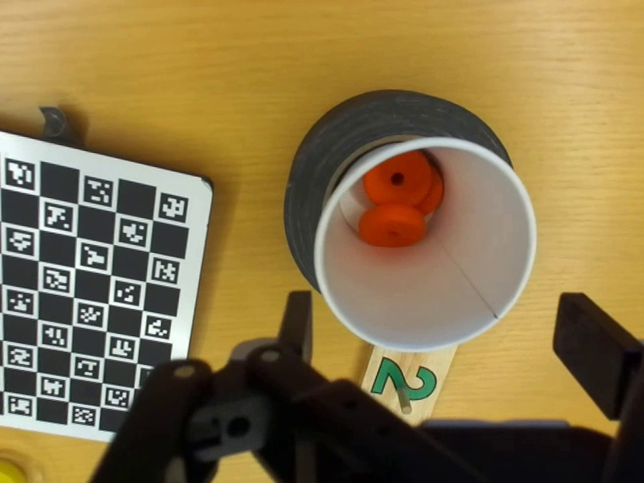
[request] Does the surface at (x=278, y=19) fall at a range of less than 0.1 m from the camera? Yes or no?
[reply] no
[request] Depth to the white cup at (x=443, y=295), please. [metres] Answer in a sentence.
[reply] Its depth is about 0.230 m.
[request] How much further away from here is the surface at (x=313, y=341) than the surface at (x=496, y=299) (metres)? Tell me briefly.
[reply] 0.120 m.
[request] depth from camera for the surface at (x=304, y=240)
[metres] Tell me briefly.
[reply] About 0.252 m from the camera.
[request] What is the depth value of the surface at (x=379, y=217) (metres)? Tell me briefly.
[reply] Approximately 0.267 m.
